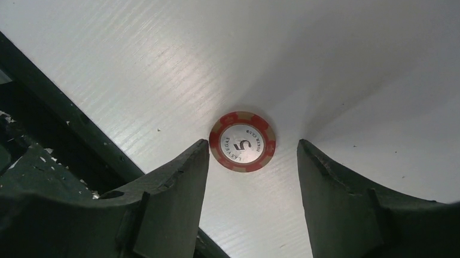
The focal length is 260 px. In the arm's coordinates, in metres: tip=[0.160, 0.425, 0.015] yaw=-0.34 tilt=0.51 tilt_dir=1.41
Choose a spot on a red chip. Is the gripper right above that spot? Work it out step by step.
Red chip: pixel (241, 135)
Going straight down, the gripper lands at: (254, 139)
Gap right in the image: about -0.007 m
Gap up in the image: about 0.003 m
Image right, in the arm's axes = (cos(yaw), sin(yaw)) = (cos(-0.34), sin(-0.34)) = (0.943, -0.333)
Image up, in the arm's axes = (-sin(yaw), cos(yaw)) = (0.333, 0.943)
Move = gap right * image right + gap up * image up = -0.007 * (0.943, -0.333) + 0.003 * (0.333, 0.943) = (-0.006, 0.005) m
New position = tip + move = (0.160, 0.425) + (-0.006, 0.005) = (0.154, 0.430) m
Distance to move = sqrt((-0.006)^2 + 0.005^2) = 0.008 m
Lined up (within 0.02 m)? 0.008 < 0.02, so yes
